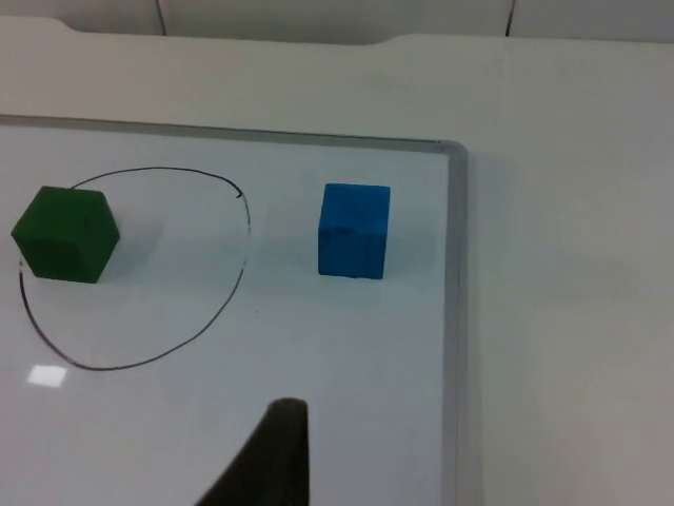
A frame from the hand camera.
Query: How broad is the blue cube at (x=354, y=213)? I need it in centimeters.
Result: 4.8 centimeters.
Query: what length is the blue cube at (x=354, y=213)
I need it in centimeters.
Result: 6.8 centimeters.
